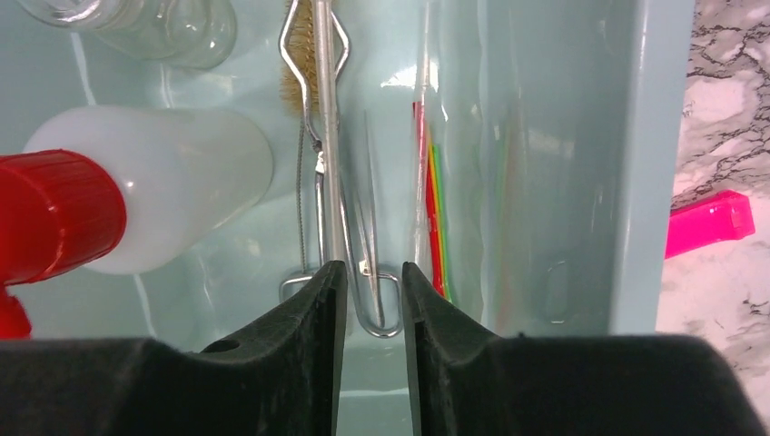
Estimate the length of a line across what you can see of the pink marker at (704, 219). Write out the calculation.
Real size ≈ 2.6 cm
Endpoints: (699, 200), (711, 243)
Size in the image = √((711 - 699)² + (243 - 200)²) = 45 px
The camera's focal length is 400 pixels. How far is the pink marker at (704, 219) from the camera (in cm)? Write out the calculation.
Depth = focal length · real size / size in the image = 400 · 2.6 / 45 = 23.1 cm
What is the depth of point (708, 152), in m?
0.221
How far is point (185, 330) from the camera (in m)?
0.237
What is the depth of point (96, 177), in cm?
11.1
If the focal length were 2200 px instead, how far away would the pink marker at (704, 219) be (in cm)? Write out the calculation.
Depth = focal length · real size / size in the image = 2200 · 2.6 / 45 = 127.1 cm
